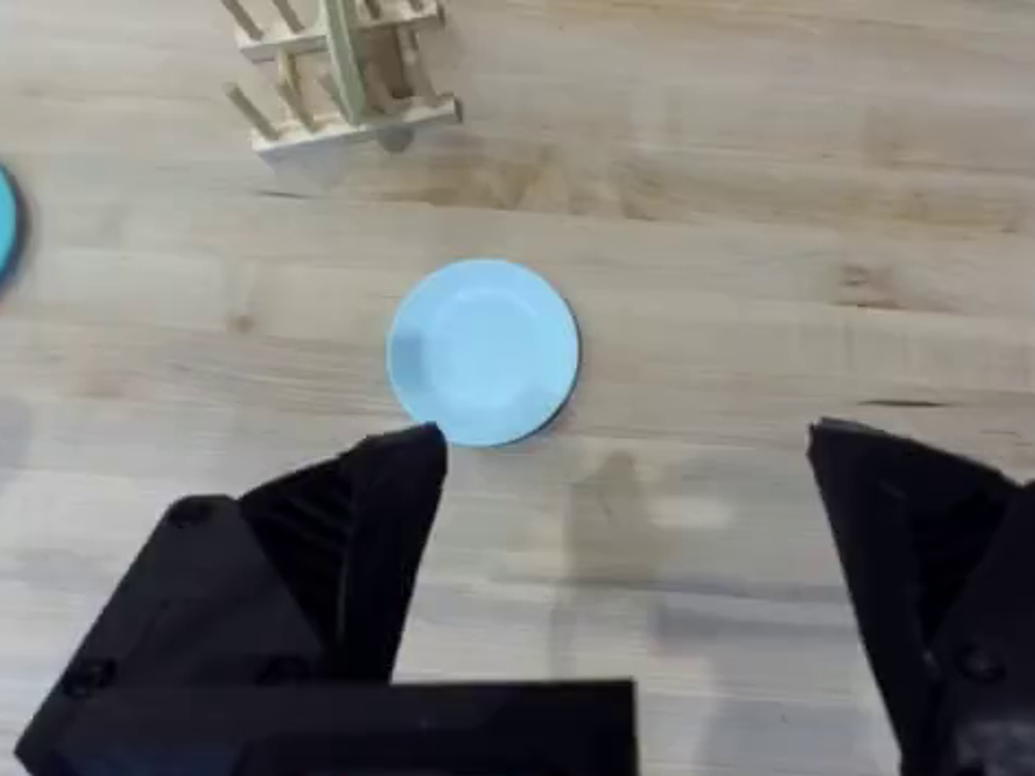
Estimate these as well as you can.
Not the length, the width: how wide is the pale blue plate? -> 117 mm
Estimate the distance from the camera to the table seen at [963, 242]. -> 499 mm
